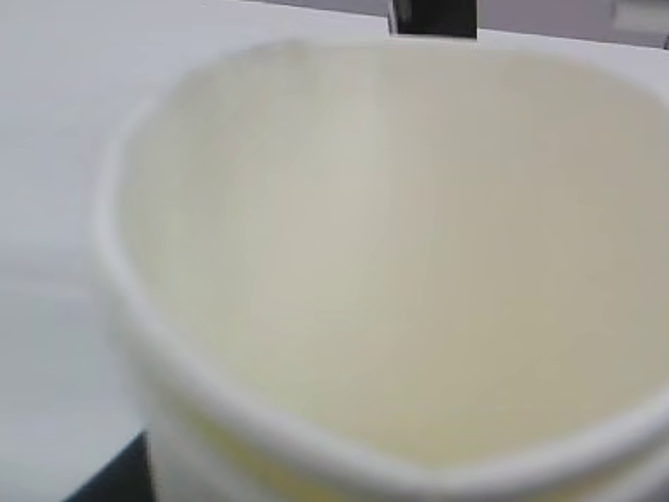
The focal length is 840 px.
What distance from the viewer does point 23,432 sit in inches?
9.50

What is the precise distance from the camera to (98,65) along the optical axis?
1.449 ft

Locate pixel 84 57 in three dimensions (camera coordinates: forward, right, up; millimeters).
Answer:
(451, -130, 101)

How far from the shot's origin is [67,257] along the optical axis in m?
0.308

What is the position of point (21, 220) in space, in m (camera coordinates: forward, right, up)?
(0.326, -0.117, 0.012)

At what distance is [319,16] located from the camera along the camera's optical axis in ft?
1.693

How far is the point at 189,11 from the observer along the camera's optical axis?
51.3 centimetres

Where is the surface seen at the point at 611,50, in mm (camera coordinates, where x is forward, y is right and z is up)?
(492, 164, 119)

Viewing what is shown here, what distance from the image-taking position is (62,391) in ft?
0.835

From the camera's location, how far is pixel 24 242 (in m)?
0.315

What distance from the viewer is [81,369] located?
26.3cm

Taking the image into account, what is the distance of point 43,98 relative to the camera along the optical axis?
1.345ft
